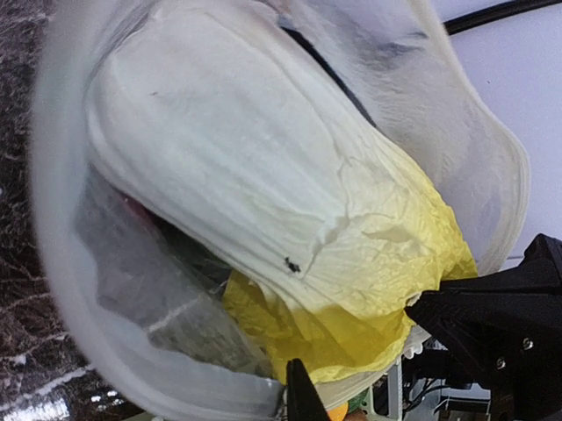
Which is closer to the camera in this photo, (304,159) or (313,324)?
(304,159)

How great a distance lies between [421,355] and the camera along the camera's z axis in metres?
0.50

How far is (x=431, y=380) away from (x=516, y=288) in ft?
1.80

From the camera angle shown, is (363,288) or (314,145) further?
(363,288)

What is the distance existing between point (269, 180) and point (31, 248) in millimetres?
159

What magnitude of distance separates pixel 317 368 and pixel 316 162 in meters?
0.08

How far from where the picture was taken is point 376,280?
10.9 centimetres

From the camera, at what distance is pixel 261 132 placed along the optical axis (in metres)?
0.08

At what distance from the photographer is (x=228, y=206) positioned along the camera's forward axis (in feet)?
0.27

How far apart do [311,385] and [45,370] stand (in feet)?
0.56

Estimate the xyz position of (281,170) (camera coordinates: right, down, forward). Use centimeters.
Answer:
(0.2, -1.2, 8.5)

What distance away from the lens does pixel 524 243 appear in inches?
21.09

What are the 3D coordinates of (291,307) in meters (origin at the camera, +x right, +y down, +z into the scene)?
(0.007, 0.038, 0.117)

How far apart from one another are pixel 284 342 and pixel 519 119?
0.75 meters

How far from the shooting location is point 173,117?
7.1 cm

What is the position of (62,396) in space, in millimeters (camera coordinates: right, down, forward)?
(-135, 119, 134)

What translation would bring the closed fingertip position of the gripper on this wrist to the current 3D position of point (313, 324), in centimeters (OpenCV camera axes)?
(1.4, -0.7, 2.6)

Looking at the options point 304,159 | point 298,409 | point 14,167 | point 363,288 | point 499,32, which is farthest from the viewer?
point 499,32

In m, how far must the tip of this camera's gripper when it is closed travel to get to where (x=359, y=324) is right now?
0.04

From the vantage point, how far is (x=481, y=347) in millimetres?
119

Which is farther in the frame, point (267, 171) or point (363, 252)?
point (363, 252)

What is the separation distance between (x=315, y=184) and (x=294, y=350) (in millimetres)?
74

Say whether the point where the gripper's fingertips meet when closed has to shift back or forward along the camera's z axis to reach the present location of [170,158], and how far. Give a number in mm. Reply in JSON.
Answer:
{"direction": "back", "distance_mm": 18}

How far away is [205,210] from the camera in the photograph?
0.08m

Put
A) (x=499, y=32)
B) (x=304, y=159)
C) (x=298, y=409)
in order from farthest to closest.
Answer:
(x=499, y=32), (x=304, y=159), (x=298, y=409)

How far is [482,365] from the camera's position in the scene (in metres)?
0.11

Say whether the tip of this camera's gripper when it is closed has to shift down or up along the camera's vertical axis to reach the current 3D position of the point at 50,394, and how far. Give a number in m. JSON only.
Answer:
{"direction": "down", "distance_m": 0.061}
